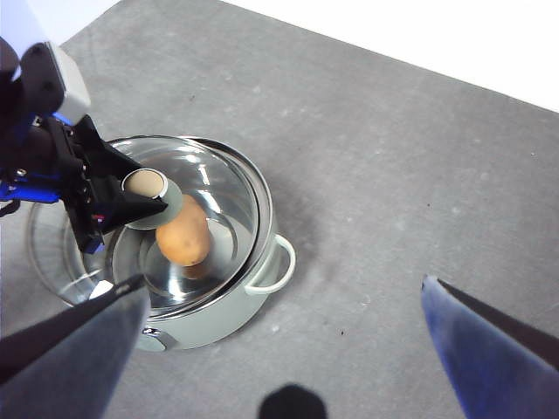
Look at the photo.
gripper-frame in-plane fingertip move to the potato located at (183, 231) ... left by 4.8 inches; down by 4.8 inches
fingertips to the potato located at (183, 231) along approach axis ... 12.3 inches
